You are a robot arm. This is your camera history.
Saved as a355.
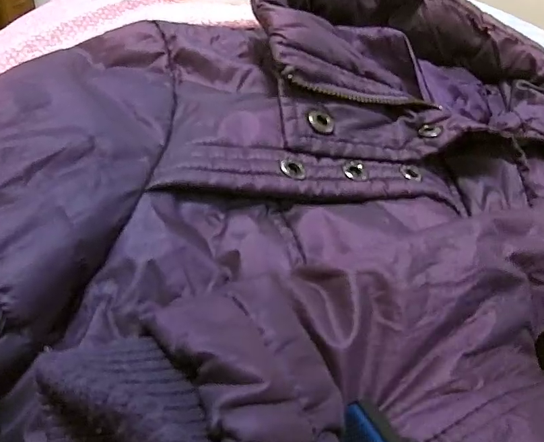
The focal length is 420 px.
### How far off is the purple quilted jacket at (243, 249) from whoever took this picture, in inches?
5.4

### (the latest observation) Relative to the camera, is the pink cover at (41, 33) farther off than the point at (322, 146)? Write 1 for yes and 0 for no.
1

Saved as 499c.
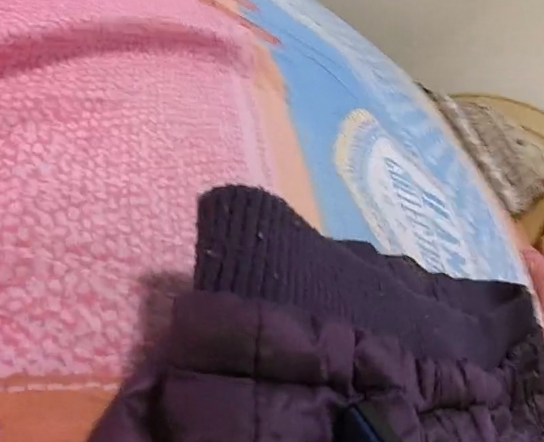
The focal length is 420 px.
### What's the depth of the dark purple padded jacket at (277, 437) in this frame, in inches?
3.6

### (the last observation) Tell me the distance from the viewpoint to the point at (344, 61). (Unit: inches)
26.7

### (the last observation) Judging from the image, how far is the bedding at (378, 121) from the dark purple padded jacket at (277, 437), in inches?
20.9

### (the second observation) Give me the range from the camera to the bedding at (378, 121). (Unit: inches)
22.2

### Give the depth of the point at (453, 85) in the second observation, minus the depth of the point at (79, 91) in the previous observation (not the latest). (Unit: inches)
72.1

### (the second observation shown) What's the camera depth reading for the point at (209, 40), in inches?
12.3

